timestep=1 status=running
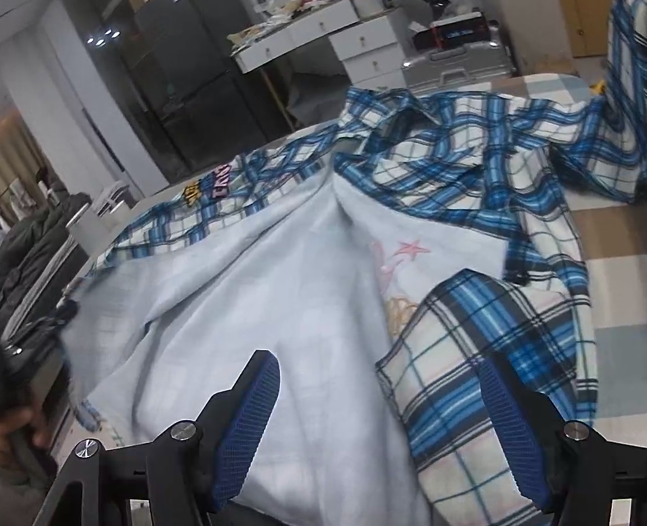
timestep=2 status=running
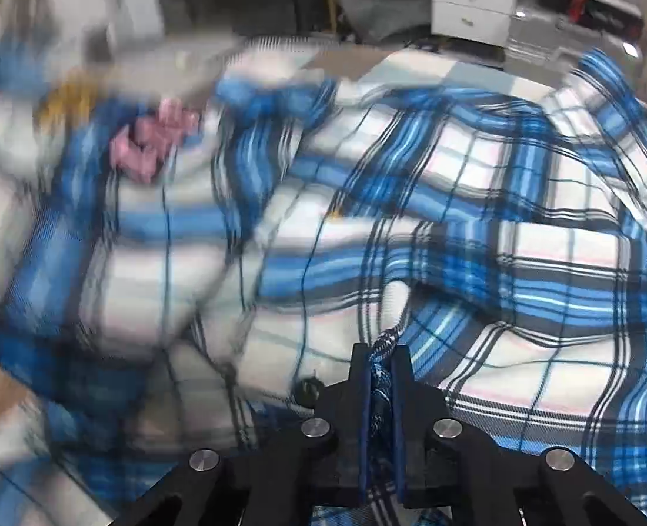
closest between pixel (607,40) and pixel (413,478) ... pixel (413,478)
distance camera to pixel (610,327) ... 11.0 cm
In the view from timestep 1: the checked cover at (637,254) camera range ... 18.3 cm
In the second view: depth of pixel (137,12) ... 180.5 cm
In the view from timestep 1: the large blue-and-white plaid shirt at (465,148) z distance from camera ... 36.0 cm
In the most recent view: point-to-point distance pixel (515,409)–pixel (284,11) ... 171.7 cm
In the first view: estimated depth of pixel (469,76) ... 117.5 cm
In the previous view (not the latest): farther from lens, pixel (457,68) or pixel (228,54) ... pixel (228,54)
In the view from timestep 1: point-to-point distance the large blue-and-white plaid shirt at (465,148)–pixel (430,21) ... 155.0 cm
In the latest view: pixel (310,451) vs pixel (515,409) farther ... pixel (515,409)
